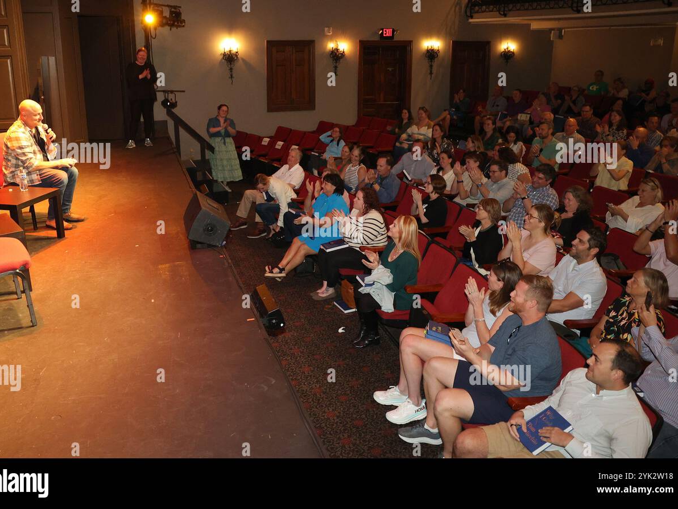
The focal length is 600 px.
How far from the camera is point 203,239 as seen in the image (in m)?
5.61

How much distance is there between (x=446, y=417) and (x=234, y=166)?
688cm

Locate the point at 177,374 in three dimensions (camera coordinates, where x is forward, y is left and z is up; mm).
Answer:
(3641, 986, -732)

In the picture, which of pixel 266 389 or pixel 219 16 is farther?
pixel 219 16

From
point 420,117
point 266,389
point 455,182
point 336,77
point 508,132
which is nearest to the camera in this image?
point 266,389

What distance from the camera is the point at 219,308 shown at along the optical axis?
451 centimetres

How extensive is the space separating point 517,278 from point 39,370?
114 inches

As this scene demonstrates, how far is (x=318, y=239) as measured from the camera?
5.58 meters

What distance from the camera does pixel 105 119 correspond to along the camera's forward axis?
10.5m

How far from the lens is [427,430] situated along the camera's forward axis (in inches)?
132

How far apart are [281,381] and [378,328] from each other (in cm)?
118

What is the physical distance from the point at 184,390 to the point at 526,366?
192 centimetres

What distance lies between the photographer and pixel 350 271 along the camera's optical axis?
497cm

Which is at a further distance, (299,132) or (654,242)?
(299,132)

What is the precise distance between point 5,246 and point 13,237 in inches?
13.8

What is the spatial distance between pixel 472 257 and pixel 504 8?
9562mm

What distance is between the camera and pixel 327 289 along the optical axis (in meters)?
5.35

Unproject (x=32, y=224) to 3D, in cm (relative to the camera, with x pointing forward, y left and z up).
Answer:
(607, 313, 31)

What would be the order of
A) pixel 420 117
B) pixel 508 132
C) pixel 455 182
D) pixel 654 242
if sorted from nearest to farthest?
pixel 654 242, pixel 455 182, pixel 508 132, pixel 420 117

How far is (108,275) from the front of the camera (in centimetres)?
498

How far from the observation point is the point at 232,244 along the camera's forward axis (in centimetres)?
686

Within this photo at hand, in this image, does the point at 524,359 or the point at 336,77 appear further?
the point at 336,77

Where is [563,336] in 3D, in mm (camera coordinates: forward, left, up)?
(3339, -1251, -457)
